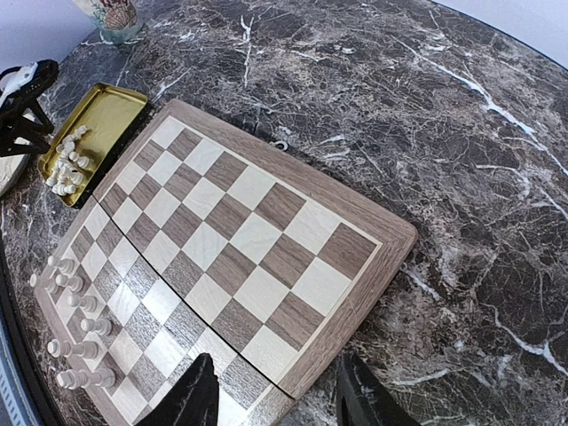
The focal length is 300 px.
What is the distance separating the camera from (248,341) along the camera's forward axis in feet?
0.65

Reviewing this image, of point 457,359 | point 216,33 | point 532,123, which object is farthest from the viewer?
point 216,33

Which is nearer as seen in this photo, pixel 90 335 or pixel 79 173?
pixel 90 335

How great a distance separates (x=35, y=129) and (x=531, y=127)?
60.1 cm

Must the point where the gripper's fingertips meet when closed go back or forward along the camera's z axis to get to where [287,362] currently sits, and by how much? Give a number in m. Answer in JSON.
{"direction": "forward", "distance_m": 0.092}

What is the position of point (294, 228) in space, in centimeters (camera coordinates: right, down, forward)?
(1.3, 1.1, 22.1)

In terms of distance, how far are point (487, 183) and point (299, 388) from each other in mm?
221

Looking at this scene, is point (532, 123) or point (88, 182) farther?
point (88, 182)

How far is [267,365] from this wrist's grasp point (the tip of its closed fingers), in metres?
0.11

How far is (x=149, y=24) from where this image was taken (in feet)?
1.56

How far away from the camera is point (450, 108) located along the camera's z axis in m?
0.25

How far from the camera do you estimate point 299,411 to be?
192 millimetres

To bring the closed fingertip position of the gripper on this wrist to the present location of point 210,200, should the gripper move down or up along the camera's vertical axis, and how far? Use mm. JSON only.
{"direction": "up", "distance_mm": 63}

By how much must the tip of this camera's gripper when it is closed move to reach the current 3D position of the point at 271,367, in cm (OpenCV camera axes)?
(-0.4, 5.2, 9.4)

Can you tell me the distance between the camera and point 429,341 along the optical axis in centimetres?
18.8

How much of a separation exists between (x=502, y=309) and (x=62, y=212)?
491mm

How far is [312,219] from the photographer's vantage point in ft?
0.72

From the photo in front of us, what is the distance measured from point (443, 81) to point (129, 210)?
34.3 cm

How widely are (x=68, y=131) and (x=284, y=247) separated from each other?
422 mm

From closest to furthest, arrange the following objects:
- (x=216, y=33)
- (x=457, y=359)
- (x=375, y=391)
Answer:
(x=375, y=391) → (x=457, y=359) → (x=216, y=33)

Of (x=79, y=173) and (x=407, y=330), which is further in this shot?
(x=79, y=173)

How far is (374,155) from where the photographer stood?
253mm

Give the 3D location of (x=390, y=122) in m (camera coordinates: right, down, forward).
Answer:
(0.106, -0.084, 0.262)

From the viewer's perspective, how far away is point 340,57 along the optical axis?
0.31 meters

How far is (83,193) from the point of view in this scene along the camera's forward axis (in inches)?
12.82

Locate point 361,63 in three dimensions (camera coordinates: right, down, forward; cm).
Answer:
(9.4, -16.5, 29.8)

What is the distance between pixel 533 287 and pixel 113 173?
0.41 m
